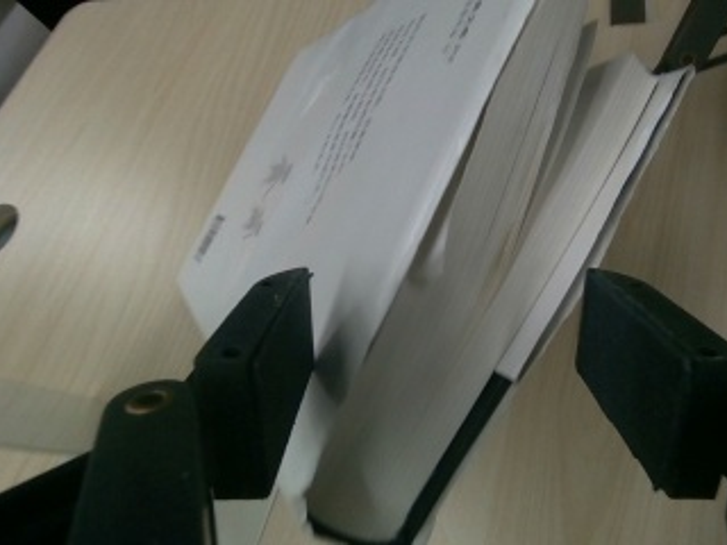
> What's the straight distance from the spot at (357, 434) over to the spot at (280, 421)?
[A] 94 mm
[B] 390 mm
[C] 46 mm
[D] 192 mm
C
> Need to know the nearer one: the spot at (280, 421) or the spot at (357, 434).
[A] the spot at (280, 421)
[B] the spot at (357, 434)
A
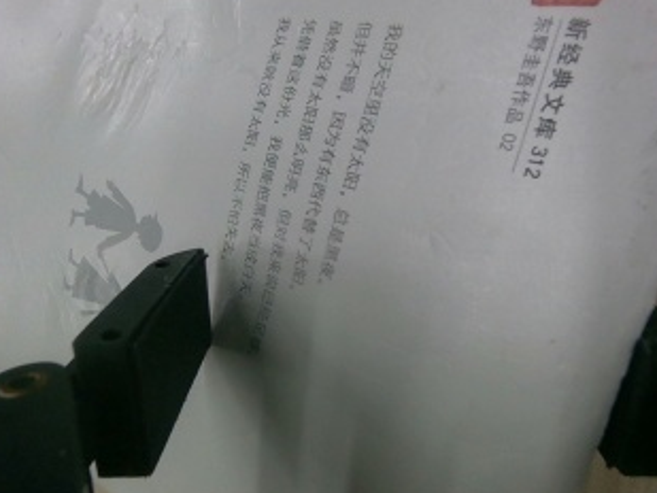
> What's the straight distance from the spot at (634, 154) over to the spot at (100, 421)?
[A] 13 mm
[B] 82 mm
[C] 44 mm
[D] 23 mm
B
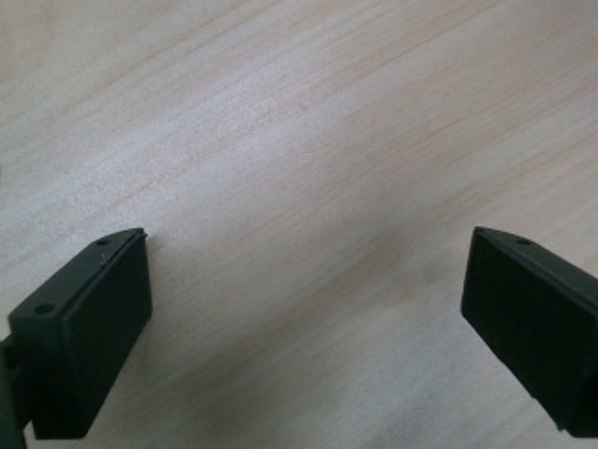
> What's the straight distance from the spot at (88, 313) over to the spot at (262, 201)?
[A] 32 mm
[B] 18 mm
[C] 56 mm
C
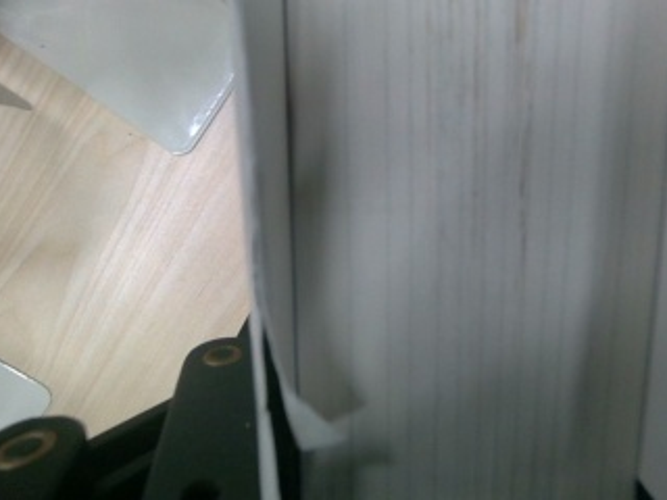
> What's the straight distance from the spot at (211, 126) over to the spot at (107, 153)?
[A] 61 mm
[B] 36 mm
A
